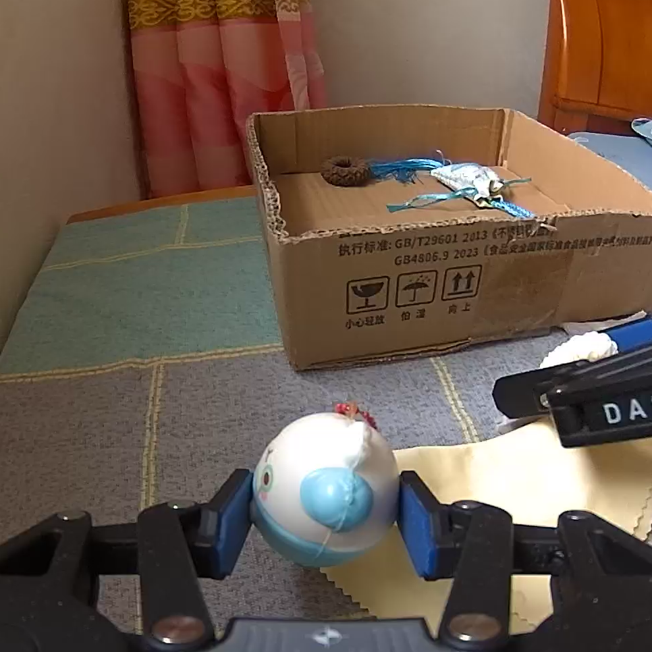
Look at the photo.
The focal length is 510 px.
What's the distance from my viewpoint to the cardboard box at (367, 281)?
0.223 meters.
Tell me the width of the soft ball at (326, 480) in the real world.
0.039 meters.
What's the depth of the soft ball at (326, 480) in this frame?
0.121 meters.
